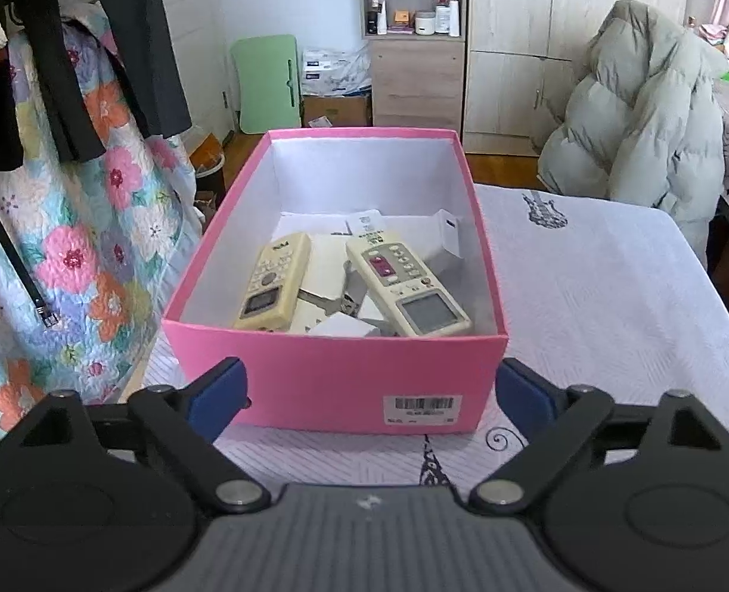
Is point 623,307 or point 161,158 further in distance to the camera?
point 161,158

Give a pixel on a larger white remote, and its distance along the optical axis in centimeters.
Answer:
(409,286), 35.7 centimeters

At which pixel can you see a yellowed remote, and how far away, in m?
[275, 283], 0.390 m

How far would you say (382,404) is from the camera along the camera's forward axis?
280 millimetres

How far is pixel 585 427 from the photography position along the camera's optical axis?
0.076 m

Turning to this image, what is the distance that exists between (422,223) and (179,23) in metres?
1.902

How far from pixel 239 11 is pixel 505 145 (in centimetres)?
163.0

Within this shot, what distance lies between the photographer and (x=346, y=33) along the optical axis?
206.4 centimetres

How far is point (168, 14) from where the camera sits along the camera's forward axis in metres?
1.561

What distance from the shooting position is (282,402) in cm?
28.7

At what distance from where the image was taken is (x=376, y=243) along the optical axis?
0.402 metres

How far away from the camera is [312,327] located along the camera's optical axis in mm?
362

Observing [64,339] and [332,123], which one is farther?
[332,123]

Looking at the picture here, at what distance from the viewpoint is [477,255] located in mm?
317

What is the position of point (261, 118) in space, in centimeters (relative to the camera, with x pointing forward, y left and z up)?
(246.2, 61.6, 105.1)

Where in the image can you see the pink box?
[338, 387]

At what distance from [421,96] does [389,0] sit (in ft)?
1.763

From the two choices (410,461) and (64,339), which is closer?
(410,461)

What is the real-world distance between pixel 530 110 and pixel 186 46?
1725 millimetres

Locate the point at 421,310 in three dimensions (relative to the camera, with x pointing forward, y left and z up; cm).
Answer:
(33.8, -4.3, -1.1)
